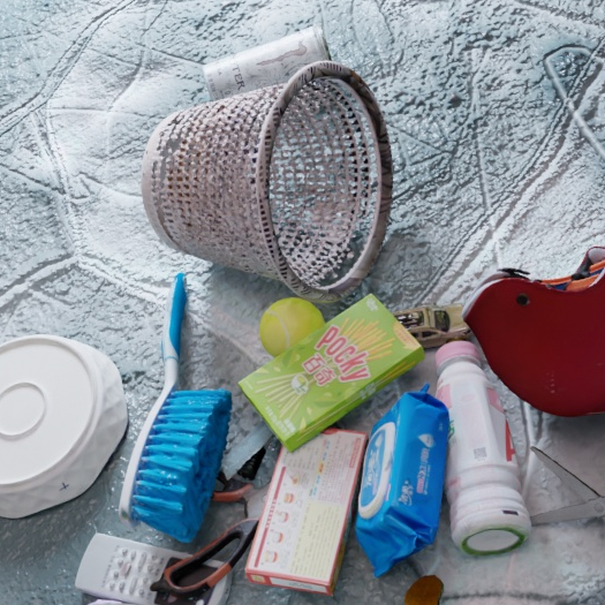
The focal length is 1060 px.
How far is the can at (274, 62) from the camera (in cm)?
121.9
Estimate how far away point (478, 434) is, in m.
0.904
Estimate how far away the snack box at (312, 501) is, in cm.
94.6
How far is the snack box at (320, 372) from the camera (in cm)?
98.5
